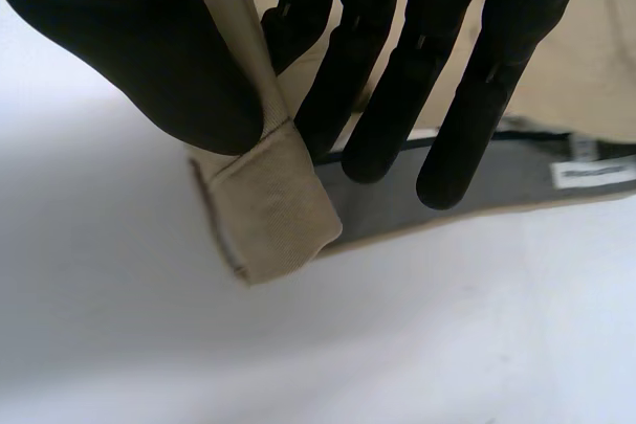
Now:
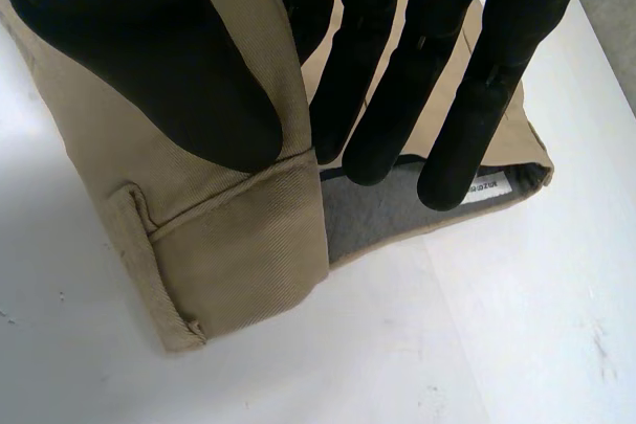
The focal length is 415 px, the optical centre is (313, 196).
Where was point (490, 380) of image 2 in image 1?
[568, 366]
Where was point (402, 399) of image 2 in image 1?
[470, 360]
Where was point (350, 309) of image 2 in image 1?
[433, 269]
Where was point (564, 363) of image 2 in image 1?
out of view
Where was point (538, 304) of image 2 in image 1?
out of view
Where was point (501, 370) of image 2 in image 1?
[582, 359]
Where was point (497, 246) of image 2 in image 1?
[605, 237]
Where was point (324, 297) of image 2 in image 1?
[410, 254]
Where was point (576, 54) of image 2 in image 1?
out of view
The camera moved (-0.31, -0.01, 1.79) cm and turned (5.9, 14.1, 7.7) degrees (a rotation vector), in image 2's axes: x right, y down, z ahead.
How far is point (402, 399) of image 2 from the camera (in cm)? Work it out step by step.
Match in image 1: (470, 360)
Lens distortion: small
Corrected for the turn = (470, 360) rotated by (-5.9, -14.1, -7.7) degrees = (388, 383)
Shift in y = 383 − 399 = -16 px
Pixels from centre = 383 − 196 = 187 px
Depth = (focal length × move down − pixels from centre × move ahead) ÷ shift = (415 × (-0.01) − 187 × 1.79) ÷ (-16) = (-4.15 − 334.73) ÷ (-16) = -338.88 ÷ (-16) = 21.2 cm
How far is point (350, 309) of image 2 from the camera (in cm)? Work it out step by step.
Match in image 1: (433, 269)
Lens distortion: small
Corrected for the turn = (433, 269) rotated by (-5.9, -14.1, -7.7) degrees = (341, 300)
Shift in x = 341 − 350 = -9 px, too small to triangulate
Depth by eye ≈ 20.3 cm
